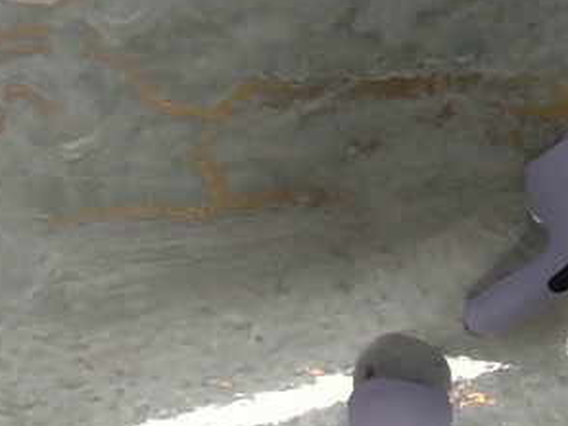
Operator: So how far away from us is the purple earbud at (400, 405) in this picture (millimeters)? No need to be exact. Format: JSON
Robot: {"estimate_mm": 123}
Operator: So how far away from us is pixel (39, 50) in this picture (millimeters)? No need to be exact. Format: JSON
Robot: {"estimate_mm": 118}
Operator: So how far away from us is pixel (304, 354) in this picture (millimeters)? No need to be exact. Format: JSON
Robot: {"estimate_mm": 124}
Operator: So how far away from us is pixel (432, 215) in this picture (millimeters)? No need to be exact. Format: JSON
Robot: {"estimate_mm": 113}
Operator: So how far away from us is pixel (325, 70) in this picture (millimeters)? No need to be exact. Format: JSON
Robot: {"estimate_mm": 110}
Operator: So how far away from us is pixel (519, 6) in this picture (millimeters)? No need to be exact. Format: JSON
Robot: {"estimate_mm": 103}
Operator: Compute the depth of pixel (258, 378) in camera coordinates. I need it in millimeters. No need to be exact. Format: JSON
Robot: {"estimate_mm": 127}
Operator: For the log: distance between pixel (8, 212) and the purple earbud at (400, 405) (millimeters)? No need to be exact. Format: JSON
Robot: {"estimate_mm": 73}
